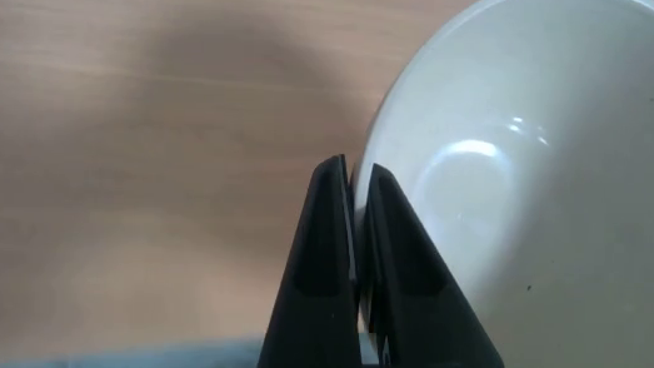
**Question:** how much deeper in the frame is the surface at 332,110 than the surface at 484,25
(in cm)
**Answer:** 11.1 centimeters

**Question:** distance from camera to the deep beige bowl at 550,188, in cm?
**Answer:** 17.2 centimeters

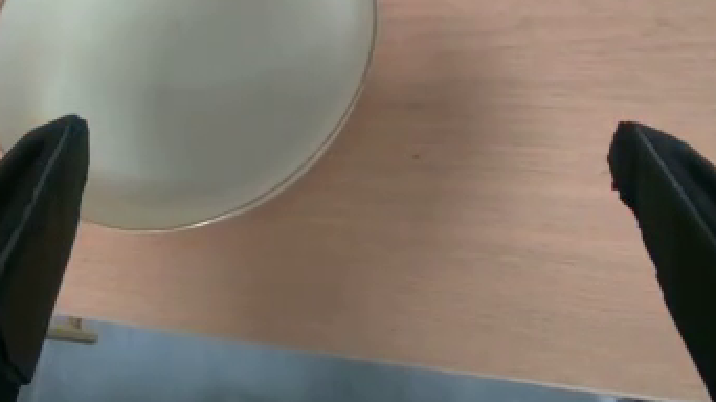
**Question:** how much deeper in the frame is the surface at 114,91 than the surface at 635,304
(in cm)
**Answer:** 4.0 centimeters

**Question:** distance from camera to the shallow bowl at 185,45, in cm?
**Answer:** 25.9 centimeters

